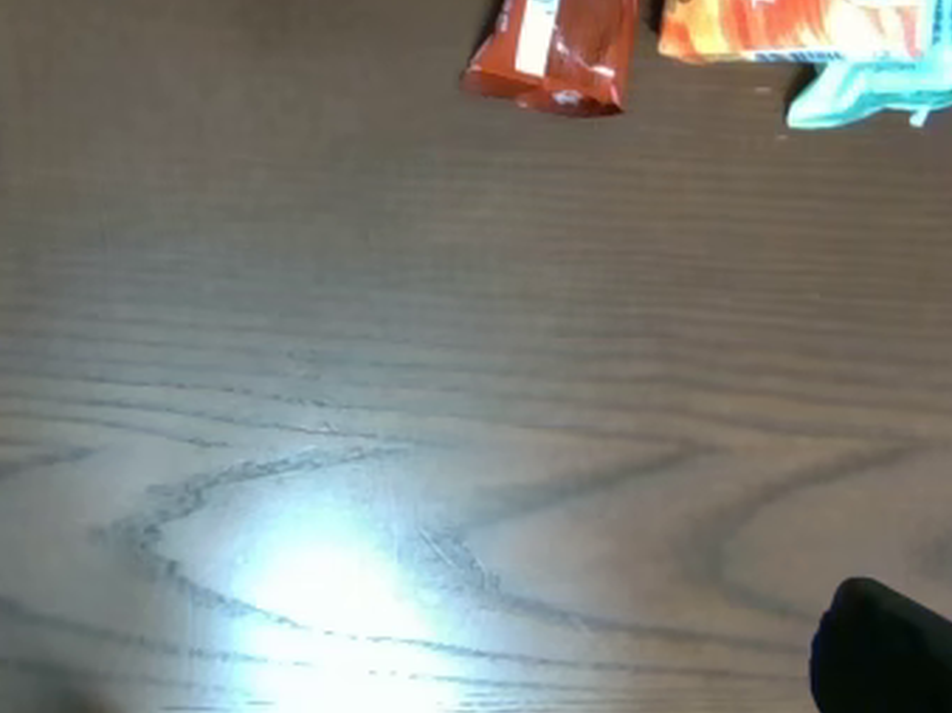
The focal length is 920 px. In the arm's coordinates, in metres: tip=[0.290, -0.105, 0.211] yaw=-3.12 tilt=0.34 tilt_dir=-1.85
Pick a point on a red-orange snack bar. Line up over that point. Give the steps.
Red-orange snack bar: at (553, 60)
Where the gripper would land: (307, 317)
Gap right in the picture ≈ 0.076 m
Gap up in the picture ≈ 0.084 m
Picture right, in the arm's axes = (cos(yaw), sin(yaw)) = (cos(-3.12), sin(-3.12)) = (-1.000, -0.022)
Picture up, in the arm's axes = (-sin(yaw), cos(yaw)) = (0.022, -1.000)
Move = gap right × picture right + gap up × picture up = 0.076 × (-1.000, -0.022) + 0.084 × (0.022, -1.000) = (-0.074, -0.086) m
Goal = tip + move = (0.290, -0.105) + (-0.074, -0.086) = (0.216, -0.191) m
Distance to move = √((-0.074)² + (-0.086)²) = 0.113 m
Lined up already (within 0.02 m)? 0.113 ≥ 0.02, so no
